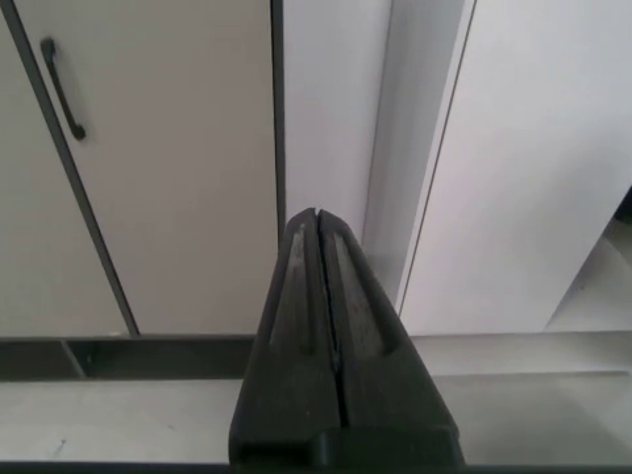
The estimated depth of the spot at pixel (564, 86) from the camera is 0.441 metres.
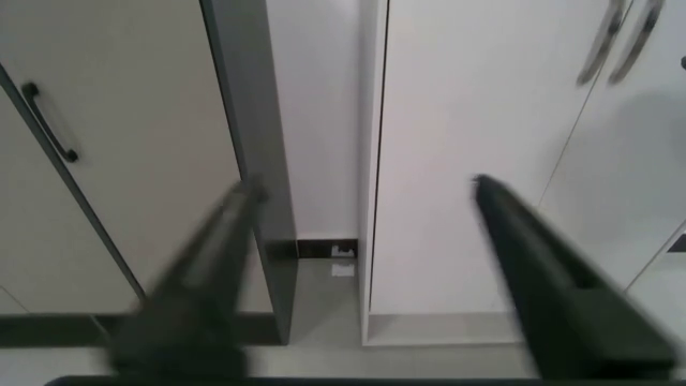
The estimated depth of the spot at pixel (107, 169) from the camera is 0.432 metres.
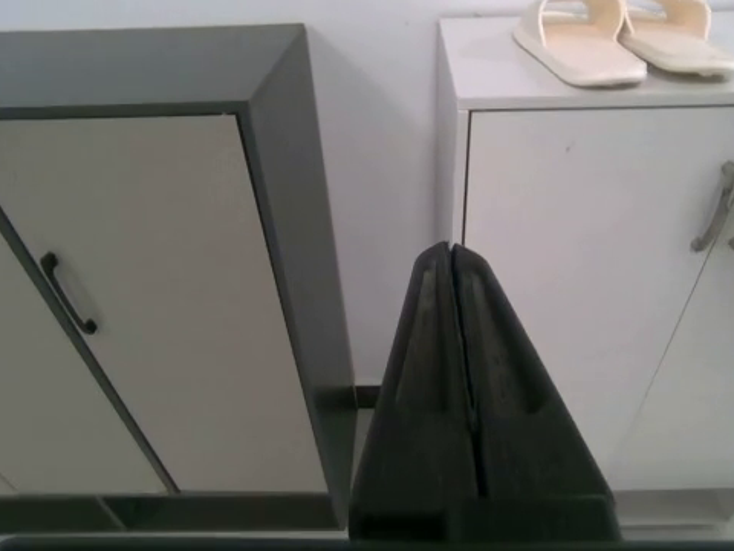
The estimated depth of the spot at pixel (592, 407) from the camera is 0.572 metres.
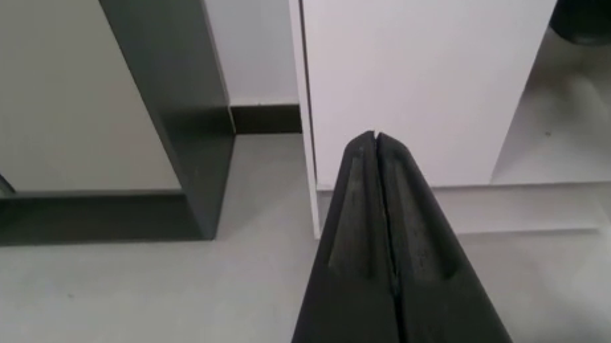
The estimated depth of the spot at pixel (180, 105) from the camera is 0.546 metres.
